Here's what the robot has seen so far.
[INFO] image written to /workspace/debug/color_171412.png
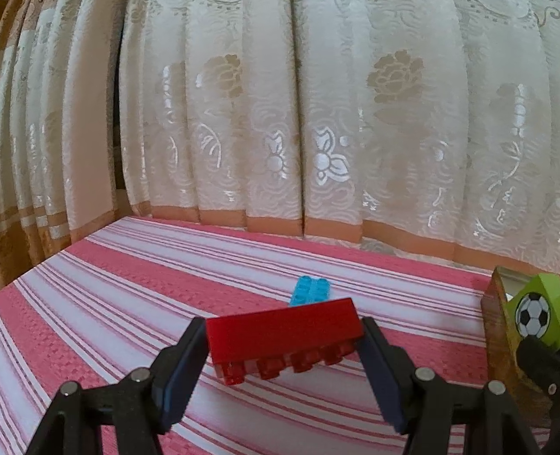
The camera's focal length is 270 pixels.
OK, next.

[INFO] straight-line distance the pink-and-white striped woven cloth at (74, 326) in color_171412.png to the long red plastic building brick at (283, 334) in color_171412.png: 25 cm.
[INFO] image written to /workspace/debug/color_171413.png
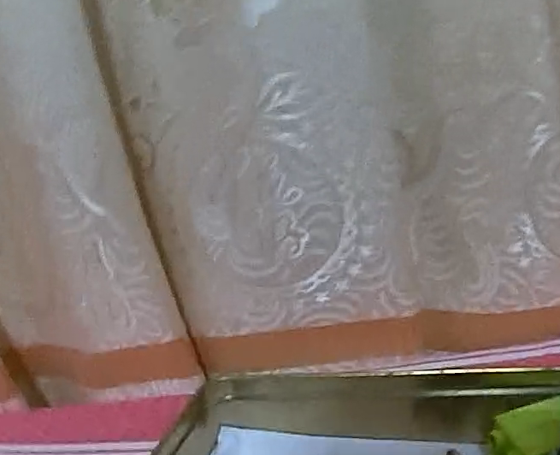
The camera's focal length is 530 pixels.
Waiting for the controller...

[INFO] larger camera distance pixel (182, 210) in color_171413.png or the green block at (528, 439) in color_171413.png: Pixel (182, 210) in color_171413.png.
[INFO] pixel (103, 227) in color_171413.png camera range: 32 cm.
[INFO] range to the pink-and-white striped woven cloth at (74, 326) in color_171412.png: 20 cm.
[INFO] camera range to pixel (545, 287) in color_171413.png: 33 cm.
